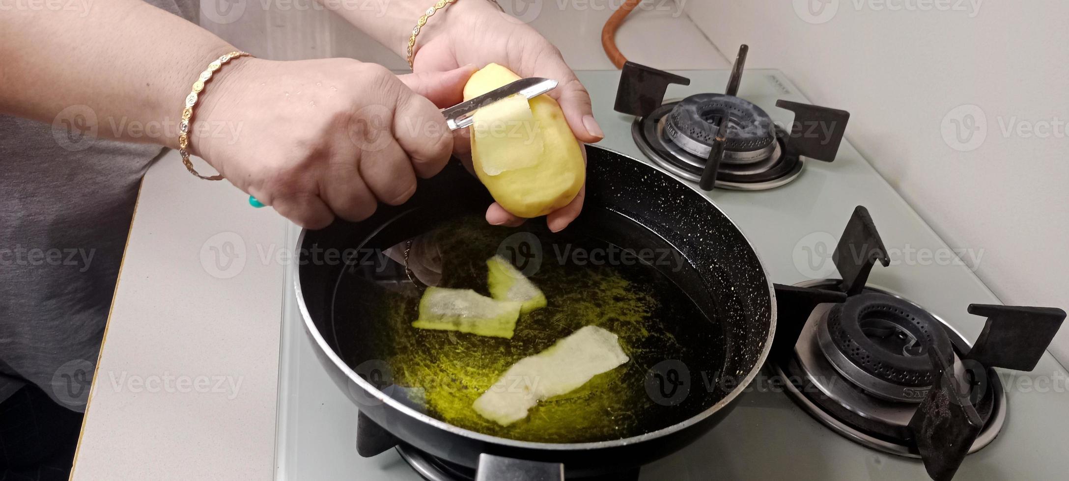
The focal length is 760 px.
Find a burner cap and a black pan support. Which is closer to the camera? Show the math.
Burner cap: at (883, 343), depth ≈ 48.9 cm
Black pan support: at (800, 141), depth ≈ 66.8 cm
Comparison: 48.9 < 66.8
Closer: burner cap
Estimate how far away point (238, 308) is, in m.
0.52
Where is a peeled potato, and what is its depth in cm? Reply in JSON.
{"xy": [523, 148], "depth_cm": 45.7}
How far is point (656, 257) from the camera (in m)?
0.53
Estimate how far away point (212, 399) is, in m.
0.47
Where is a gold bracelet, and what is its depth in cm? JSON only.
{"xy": [190, 111], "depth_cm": 42.9}
